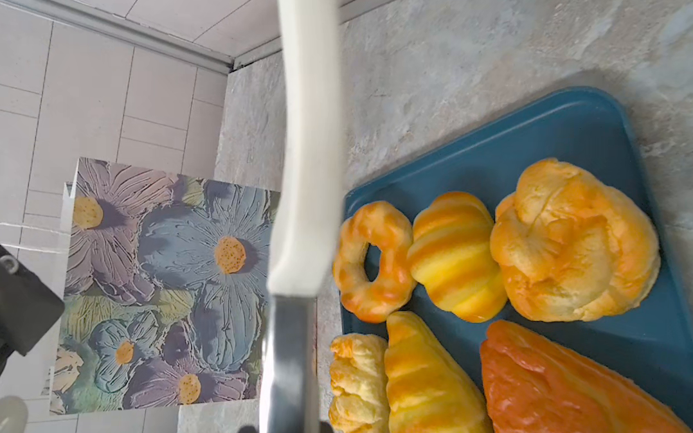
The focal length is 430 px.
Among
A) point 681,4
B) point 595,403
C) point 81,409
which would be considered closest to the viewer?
point 595,403

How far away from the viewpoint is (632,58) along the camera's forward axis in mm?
304

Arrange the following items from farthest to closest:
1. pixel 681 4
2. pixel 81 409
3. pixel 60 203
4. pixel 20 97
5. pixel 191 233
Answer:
1. pixel 60 203
2. pixel 20 97
3. pixel 191 233
4. pixel 81 409
5. pixel 681 4

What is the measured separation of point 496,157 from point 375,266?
0.489ft

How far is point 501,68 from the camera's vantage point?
369mm

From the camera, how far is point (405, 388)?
1.113 ft

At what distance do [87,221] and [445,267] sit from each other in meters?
0.301

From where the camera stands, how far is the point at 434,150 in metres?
0.393

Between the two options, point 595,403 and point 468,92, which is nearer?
point 595,403

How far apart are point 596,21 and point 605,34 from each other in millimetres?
12

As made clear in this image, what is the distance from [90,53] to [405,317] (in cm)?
66.2

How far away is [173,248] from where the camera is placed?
0.400m

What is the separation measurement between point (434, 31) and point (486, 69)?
0.076 meters

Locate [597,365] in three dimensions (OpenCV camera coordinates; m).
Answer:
(0.142, 0.081, 0.284)

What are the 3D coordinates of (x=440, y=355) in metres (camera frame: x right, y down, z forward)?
(0.068, 0.100, 0.353)

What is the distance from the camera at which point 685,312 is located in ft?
0.855

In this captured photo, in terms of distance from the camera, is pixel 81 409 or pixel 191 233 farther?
pixel 191 233

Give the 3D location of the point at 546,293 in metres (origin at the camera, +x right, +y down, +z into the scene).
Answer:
(0.108, 0.040, 0.266)

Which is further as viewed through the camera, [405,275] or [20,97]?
[20,97]

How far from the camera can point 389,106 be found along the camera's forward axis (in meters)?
0.459

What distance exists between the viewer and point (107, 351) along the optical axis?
35.1 cm

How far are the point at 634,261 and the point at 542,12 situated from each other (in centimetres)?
19.1

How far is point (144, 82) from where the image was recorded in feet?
2.412
